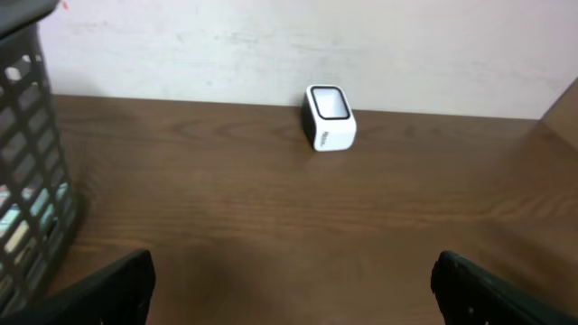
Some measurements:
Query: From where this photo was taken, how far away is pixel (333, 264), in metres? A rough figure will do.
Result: Around 0.41 metres.
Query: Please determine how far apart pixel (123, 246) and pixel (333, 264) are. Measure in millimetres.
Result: Around 280 millimetres.
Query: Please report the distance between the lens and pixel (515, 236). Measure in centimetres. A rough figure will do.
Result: Around 52 centimetres.
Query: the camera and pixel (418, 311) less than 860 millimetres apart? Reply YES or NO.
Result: YES.
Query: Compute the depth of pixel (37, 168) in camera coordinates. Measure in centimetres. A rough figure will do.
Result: Around 26 centimetres.
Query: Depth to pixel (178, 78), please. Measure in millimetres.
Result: Around 585 millimetres.
